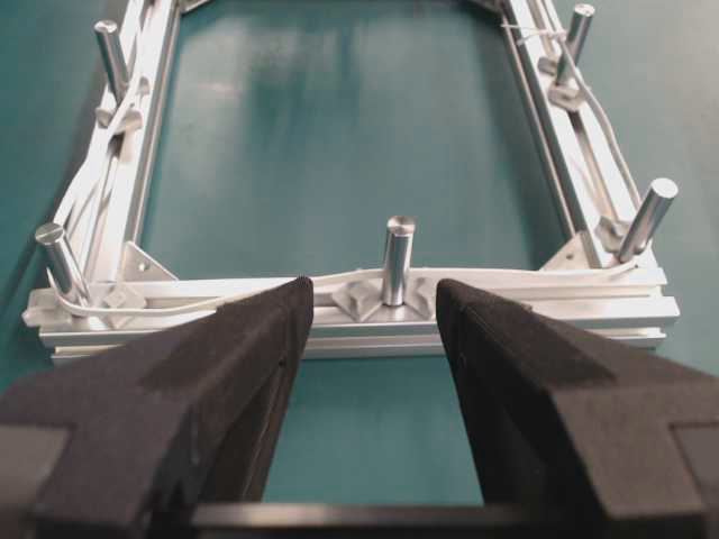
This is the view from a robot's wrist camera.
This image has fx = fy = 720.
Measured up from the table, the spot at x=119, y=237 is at 2.3 cm.
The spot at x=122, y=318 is 2.7 cm above the table.
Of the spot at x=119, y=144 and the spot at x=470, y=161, the spot at x=119, y=144 is higher.
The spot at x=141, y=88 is 3.2 cm above the table.
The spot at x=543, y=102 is 2.3 cm above the table.
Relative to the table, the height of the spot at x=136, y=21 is 2.3 cm.
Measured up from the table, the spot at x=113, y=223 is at 2.3 cm.
